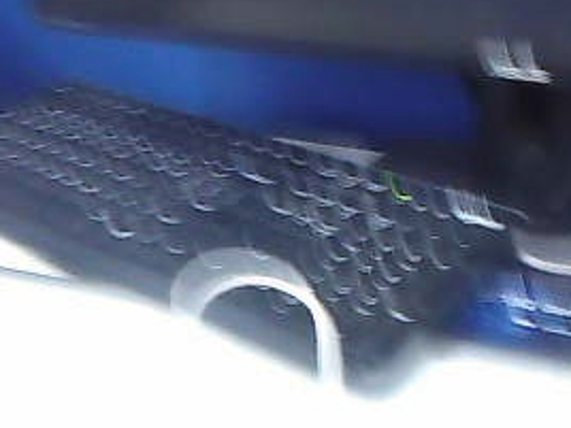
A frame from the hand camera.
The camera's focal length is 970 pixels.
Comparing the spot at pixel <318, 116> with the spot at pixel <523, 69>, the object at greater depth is the spot at pixel <318, 116>.
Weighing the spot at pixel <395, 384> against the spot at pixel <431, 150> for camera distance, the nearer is the spot at pixel <395, 384>.
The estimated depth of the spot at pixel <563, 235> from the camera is 21.5in.
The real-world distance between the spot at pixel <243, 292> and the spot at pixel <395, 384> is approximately 3.7in.
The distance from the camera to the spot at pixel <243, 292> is 20.7in.
